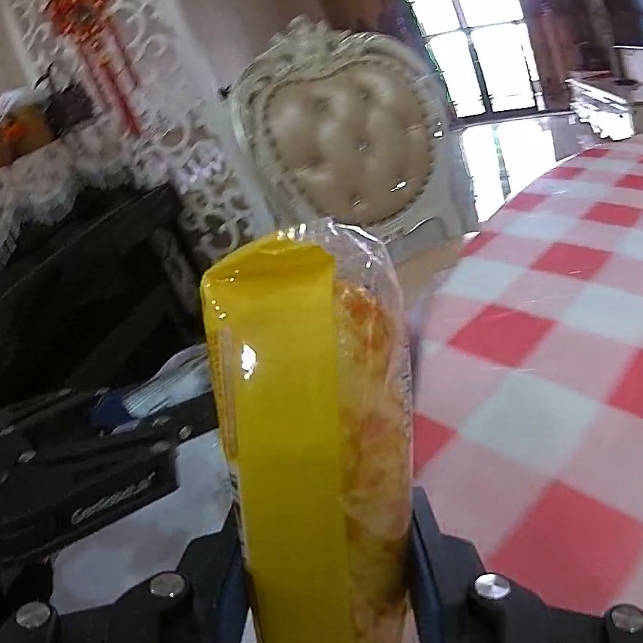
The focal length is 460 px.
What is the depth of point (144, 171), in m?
1.776
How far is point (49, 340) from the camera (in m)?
1.365
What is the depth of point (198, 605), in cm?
7.5
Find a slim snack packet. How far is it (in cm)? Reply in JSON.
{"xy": [302, 309], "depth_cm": 7.9}
